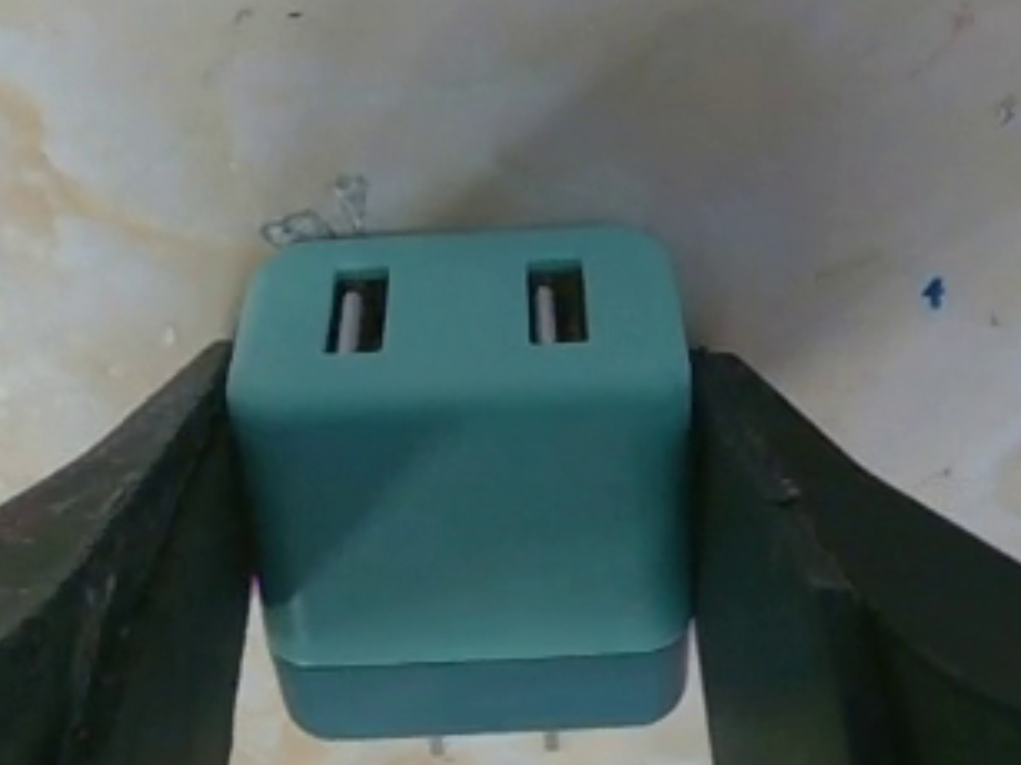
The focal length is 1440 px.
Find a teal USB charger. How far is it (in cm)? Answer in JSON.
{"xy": [457, 364], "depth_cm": 12.4}
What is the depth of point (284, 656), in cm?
13.4
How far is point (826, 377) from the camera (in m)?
0.153
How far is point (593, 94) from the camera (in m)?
0.132
